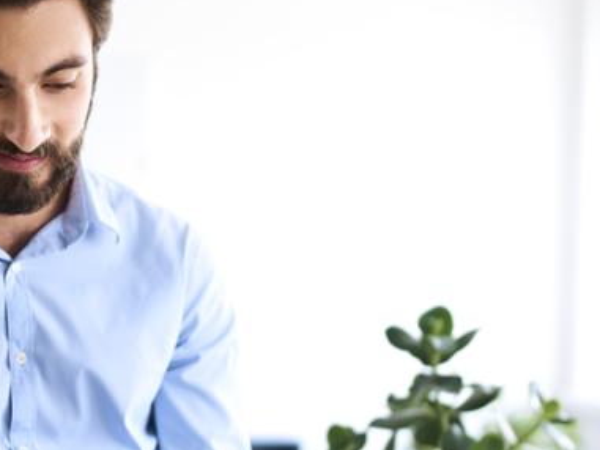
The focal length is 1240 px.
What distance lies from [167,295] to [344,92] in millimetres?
2954

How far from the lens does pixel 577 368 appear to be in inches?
174

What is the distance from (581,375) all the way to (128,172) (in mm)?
1732

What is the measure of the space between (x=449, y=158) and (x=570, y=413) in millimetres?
973

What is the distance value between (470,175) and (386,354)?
27.7 inches

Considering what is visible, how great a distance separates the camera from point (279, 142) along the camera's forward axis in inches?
166

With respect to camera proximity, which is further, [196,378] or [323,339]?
[323,339]

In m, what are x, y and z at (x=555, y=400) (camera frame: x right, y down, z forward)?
(0.34, 0.24, 1.69)

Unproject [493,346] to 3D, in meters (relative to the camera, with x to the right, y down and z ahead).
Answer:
(0.67, 0.43, 4.42)

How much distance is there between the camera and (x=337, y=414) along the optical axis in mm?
4212

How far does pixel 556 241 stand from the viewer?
4.53 metres

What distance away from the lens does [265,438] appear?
11.8ft

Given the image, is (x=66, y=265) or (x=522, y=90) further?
(x=522, y=90)

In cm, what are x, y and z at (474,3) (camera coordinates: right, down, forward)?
(60, -76, 446)

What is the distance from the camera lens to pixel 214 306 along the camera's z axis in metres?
1.48

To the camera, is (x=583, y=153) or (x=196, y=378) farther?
(x=583, y=153)

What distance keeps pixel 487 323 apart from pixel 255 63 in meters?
1.21

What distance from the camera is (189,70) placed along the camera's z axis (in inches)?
161

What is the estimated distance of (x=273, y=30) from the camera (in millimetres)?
4217

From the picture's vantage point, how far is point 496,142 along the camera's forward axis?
14.7ft

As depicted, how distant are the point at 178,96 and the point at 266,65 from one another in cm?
33
